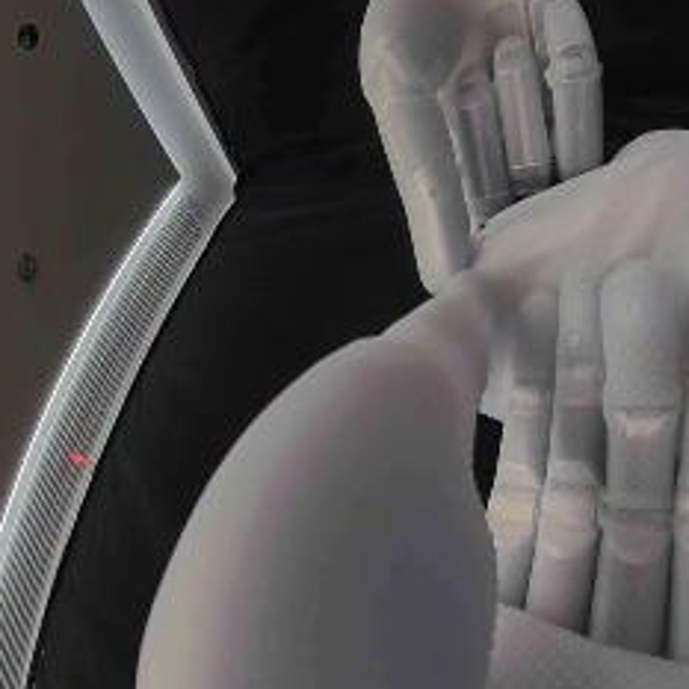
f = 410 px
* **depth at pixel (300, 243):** 1.169 m
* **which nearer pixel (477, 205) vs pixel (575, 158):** pixel (575, 158)
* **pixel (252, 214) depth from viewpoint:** 1.401 m
